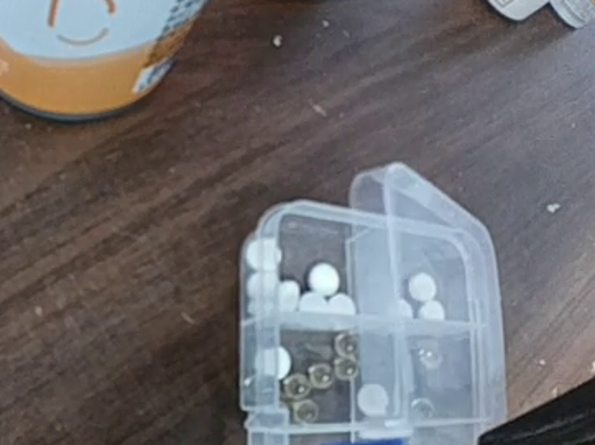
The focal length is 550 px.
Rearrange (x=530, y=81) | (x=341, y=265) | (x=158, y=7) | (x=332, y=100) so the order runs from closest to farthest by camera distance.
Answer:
(x=158, y=7) < (x=341, y=265) < (x=332, y=100) < (x=530, y=81)

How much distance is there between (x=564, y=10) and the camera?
26.3 cm

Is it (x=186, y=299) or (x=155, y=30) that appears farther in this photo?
(x=186, y=299)

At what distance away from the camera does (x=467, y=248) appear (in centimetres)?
14.7

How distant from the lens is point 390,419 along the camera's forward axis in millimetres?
128

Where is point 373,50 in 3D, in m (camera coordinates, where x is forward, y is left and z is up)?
(0.183, -0.026, 0.059)

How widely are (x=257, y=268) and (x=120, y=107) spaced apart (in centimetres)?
5.0

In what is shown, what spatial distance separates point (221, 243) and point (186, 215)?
0.011 metres

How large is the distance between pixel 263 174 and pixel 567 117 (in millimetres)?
166

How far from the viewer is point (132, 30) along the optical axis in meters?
0.096

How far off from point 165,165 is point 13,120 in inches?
1.53

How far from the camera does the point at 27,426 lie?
99 millimetres

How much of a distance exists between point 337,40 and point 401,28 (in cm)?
3.3

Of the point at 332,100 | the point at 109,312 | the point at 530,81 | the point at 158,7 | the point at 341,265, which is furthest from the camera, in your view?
the point at 530,81

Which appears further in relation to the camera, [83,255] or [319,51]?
[319,51]

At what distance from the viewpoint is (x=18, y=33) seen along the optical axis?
0.092 metres

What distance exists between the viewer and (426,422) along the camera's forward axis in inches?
5.32

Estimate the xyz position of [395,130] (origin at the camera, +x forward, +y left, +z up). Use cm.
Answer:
(17.4, -3.1, 3.0)

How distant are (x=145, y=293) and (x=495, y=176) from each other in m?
0.132

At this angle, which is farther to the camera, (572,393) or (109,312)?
(109,312)

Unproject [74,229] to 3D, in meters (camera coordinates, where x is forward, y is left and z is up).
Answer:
(0.118, 0.050, -0.001)

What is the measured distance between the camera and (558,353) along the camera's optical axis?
0.184 m

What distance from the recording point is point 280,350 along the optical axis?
127 mm
